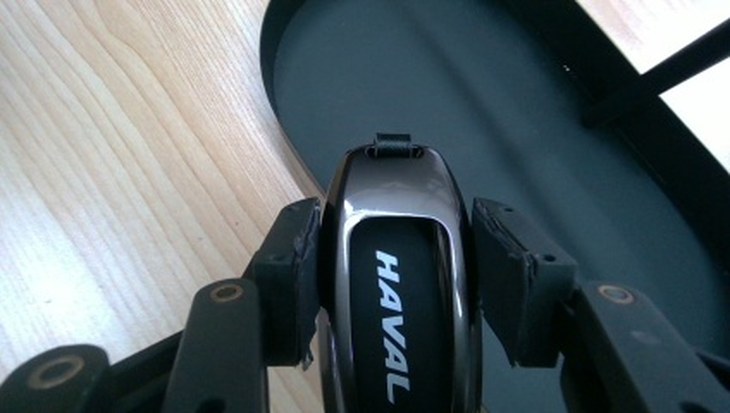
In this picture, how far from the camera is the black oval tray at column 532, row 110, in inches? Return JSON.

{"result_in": 7.9}

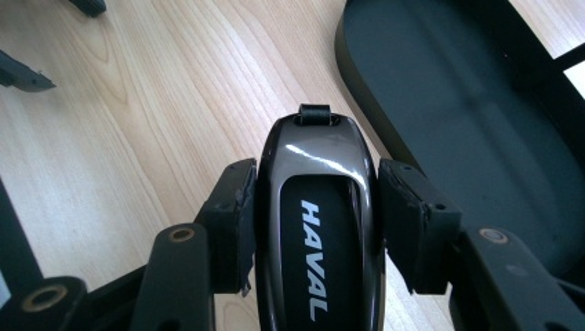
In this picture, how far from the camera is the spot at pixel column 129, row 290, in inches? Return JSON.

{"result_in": 2.5}

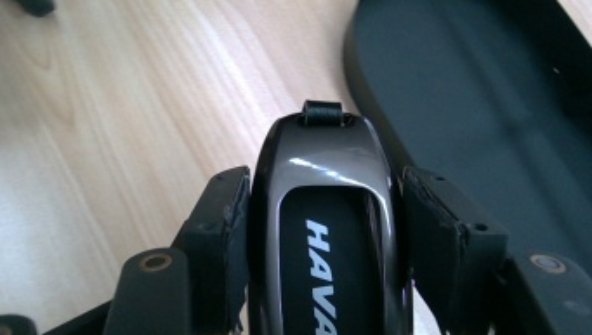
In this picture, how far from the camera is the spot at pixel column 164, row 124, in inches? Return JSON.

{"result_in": 9.2}

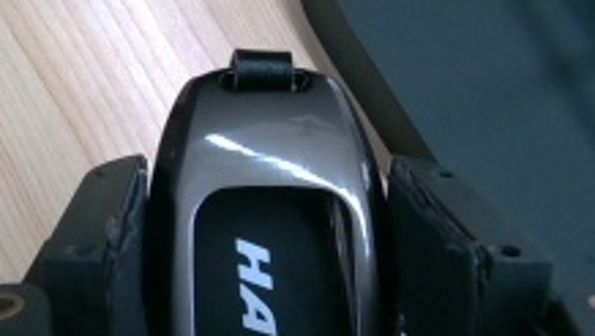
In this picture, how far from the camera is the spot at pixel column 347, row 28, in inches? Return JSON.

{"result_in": 9.2}

